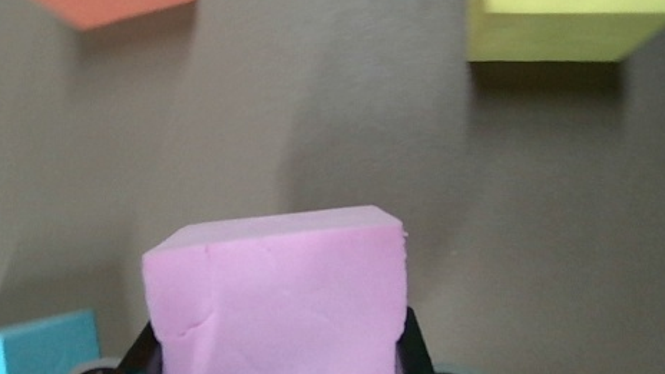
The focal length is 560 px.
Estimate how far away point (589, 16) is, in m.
0.19
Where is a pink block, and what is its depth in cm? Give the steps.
Position in the image: (280, 311)
Edge pixels: (164, 357), (396, 339)
Size in pixels = √((396 - 164)² + (357 - 339)²) = 233 px
Physical size ≈ 5.5 cm
Depth = focal length · physical size / size in pixels = 560 · 5.5 / 233 = 13.2 cm
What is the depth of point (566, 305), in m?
0.23
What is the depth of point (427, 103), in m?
0.25
